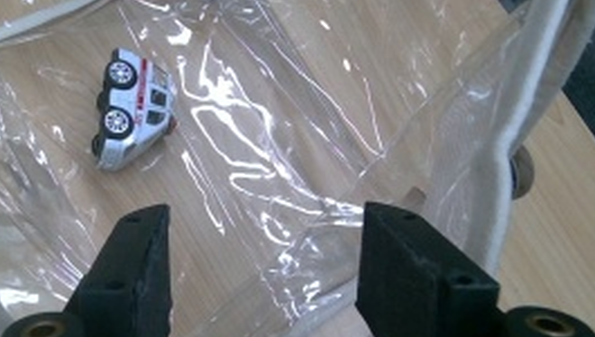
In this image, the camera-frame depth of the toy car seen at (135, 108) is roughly 9.7 inches.
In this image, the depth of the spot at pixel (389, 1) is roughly 14.8 inches.
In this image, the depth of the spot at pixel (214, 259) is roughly 10.9 inches.
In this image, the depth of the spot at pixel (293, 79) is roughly 13.0 inches.
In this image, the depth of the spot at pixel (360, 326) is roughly 11.5 inches.
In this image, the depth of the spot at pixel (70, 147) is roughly 10.6 inches.
